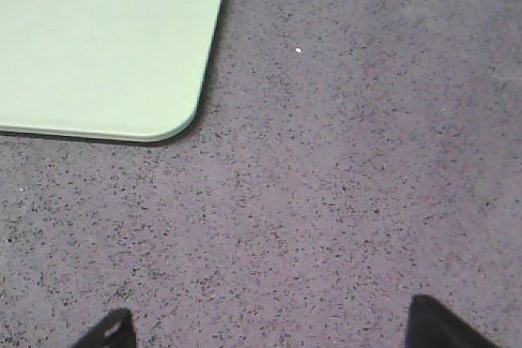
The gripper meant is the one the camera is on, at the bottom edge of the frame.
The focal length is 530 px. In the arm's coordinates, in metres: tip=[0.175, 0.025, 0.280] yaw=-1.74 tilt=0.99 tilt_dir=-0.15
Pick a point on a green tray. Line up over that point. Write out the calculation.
Green tray: at (66, 39)
Spot straight below the gripper: below the picture
Error right in the picture ≈ -0.174 m
Error up in the picture ≈ 0.323 m
Picture right, in the arm's axes = (cos(yaw), sin(yaw)) = (cos(-1.74), sin(-1.74)) = (-0.168, -0.986)
Picture up, in the arm's axes = (-sin(yaw), cos(yaw)) = (0.986, -0.168)
Move = error right × picture right + error up × picture up = -0.174 × (-0.168, -0.986) + 0.323 × (0.986, -0.168) = (0.348, 0.117) m
Target = tip + move = (0.175, 0.025) + (0.348, 0.117) = (0.523, 0.142) m
Distance to move = √(0.348² + 0.117²) = 0.367 m
Lined up before moving (within 0.02 m)? 0.367 ≥ 0.02, so no
